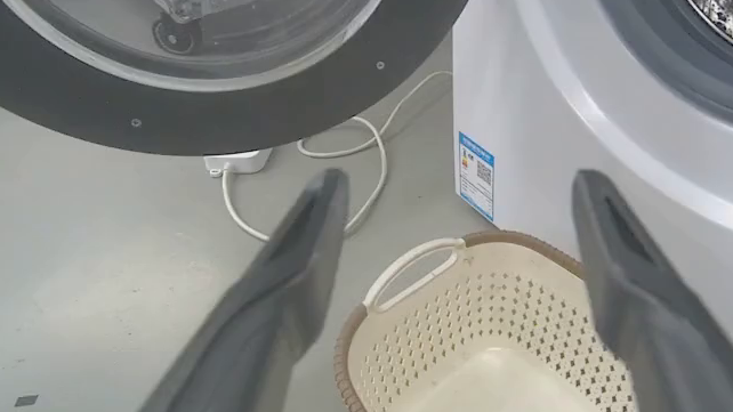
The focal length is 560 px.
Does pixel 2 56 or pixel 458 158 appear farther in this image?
pixel 458 158

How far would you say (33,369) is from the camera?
707mm

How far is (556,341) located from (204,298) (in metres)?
0.43

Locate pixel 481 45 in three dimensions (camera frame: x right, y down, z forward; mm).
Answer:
(123, -175, 583)

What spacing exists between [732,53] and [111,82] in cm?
49.5

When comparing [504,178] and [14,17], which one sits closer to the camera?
[14,17]

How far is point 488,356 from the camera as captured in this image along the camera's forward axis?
0.62 meters

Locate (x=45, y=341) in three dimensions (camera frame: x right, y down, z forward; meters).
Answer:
(-0.380, 0.160, 0.734)

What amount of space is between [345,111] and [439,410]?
31.7cm

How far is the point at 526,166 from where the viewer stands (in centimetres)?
60.6

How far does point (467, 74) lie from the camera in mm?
631

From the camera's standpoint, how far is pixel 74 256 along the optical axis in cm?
83.6

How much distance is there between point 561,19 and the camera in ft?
1.60

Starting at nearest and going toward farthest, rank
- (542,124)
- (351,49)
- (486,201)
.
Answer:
(351,49) → (542,124) → (486,201)

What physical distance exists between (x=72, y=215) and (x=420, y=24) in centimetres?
66.7

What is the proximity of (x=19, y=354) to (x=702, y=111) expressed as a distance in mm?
781

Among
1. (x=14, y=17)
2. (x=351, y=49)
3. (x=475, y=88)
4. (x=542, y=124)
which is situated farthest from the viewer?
(x=475, y=88)

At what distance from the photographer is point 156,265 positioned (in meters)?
0.81

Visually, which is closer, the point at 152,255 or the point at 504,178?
the point at 504,178

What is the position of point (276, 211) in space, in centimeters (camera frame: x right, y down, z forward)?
(-12.9, 0.7, 85.2)

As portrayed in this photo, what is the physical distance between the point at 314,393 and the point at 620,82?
0.45 meters

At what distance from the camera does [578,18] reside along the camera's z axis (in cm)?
47.2

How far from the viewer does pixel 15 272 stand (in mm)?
829
